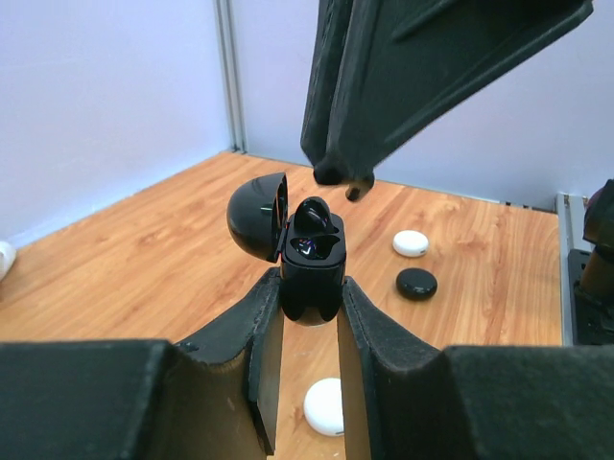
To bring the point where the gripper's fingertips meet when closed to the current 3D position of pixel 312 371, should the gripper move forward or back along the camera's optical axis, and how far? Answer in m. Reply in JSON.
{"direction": "forward", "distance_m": 0.213}

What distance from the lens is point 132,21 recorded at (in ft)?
2.148

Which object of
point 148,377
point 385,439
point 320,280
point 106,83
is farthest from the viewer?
point 106,83

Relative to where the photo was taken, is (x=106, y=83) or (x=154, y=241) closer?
(x=154, y=241)

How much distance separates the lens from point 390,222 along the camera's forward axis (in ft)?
1.983

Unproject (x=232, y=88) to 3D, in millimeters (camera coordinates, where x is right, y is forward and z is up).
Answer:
(-194, 900, 349)

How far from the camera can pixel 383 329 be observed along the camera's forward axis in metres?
0.088

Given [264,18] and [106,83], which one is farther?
[264,18]

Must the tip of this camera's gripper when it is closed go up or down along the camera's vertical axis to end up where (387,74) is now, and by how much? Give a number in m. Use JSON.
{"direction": "up", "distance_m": 0.059}

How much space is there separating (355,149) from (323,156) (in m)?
0.014

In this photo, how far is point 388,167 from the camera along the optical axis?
32.44 inches

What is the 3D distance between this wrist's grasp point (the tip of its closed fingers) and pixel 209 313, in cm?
31.5

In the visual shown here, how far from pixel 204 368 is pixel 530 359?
34 millimetres

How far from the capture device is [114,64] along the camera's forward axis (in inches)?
25.40

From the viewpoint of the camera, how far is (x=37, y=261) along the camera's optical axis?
20.69 inches

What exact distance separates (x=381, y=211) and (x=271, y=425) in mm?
556

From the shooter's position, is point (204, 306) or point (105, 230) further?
point (105, 230)

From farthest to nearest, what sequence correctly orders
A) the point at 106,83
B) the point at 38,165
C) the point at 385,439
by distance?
the point at 106,83
the point at 38,165
the point at 385,439

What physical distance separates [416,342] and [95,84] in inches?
28.48

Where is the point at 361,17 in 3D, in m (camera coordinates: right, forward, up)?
(0.012, 0.090, 0.052)

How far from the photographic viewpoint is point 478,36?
0.102 meters

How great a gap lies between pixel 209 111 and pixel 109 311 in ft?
1.904

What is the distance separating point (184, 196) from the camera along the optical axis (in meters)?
0.696

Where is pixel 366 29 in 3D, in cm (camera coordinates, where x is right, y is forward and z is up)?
(1.3, 9.1, 5.0)

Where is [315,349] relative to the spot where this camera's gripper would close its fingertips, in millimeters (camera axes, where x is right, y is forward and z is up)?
(3, 237, -101)

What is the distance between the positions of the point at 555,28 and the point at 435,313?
36.6 cm

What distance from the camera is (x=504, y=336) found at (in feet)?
1.296
